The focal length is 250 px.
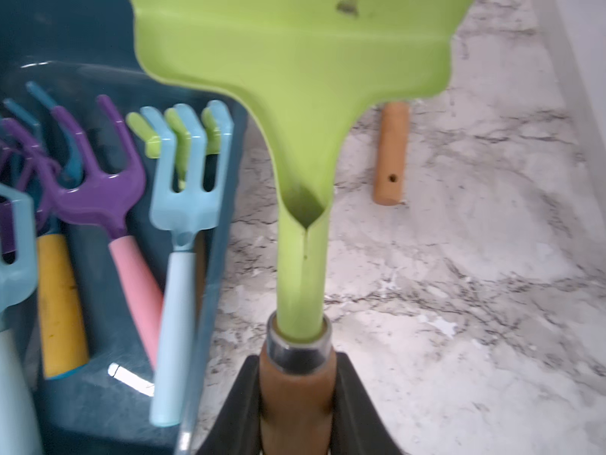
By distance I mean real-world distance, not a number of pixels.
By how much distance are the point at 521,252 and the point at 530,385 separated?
102 mm

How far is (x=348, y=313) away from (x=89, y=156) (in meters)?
0.249

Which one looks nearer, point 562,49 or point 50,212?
point 50,212

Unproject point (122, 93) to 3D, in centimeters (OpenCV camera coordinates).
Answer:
(-16.1, -11.1, 21.7)

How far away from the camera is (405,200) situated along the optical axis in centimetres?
23.0

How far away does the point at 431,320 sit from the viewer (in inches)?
8.75

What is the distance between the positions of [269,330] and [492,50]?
31.4 cm

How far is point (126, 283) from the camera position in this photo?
189 mm

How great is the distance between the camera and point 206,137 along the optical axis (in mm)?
201

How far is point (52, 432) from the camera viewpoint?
19.7 cm

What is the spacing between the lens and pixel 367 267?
0.732ft

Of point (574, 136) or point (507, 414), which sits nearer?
point (507, 414)

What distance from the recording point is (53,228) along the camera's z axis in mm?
197

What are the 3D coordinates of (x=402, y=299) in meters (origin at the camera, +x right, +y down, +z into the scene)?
(0.084, 0.057, 0.222)

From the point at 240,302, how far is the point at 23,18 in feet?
0.847

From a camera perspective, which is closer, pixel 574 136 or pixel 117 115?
pixel 117 115

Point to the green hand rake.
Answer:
(302,256)

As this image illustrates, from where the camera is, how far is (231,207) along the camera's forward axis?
0.505 feet
